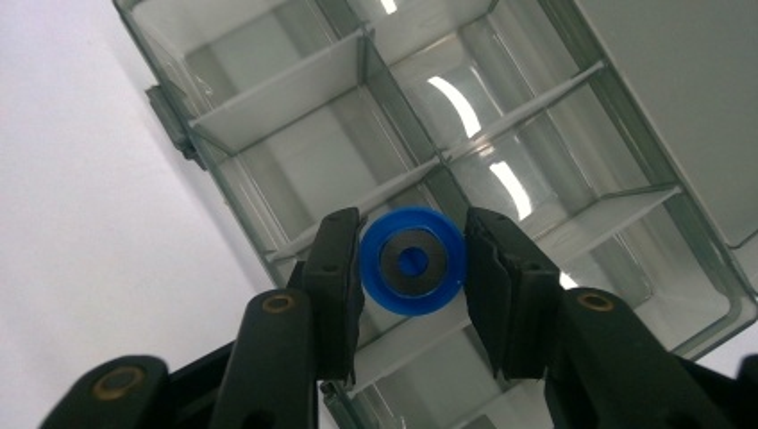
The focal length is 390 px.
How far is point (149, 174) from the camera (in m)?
0.16
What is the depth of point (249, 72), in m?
0.16
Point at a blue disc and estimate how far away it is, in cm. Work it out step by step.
Location: (412, 243)
Endpoints: (412, 208), (412, 315)
Apparent size = 315 − 208 = 107 px
Actual size ≈ 2.5 cm
Depth = focal length × actual size / apparent size = 390 × 2.5 / 107 = 9.1 cm
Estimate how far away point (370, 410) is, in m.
0.16
